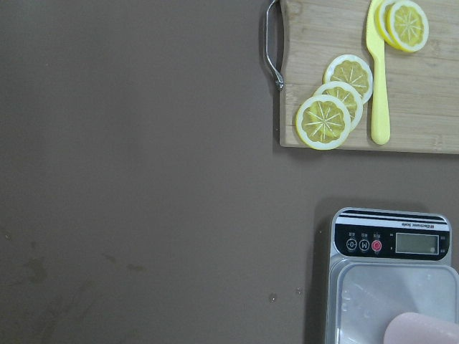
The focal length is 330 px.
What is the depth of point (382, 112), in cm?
35.9
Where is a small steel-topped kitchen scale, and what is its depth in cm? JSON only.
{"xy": [389, 266], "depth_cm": 33.7}
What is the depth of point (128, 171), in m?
0.329
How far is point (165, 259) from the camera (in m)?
0.332
